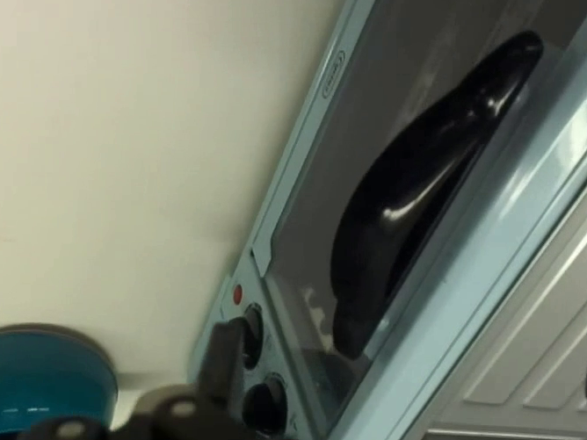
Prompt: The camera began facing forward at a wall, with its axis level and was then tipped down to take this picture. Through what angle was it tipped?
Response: 51 deg

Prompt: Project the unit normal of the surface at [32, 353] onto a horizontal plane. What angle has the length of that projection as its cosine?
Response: 10 deg

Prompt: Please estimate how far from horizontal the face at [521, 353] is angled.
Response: 4 deg

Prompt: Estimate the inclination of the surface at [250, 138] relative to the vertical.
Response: 90 deg

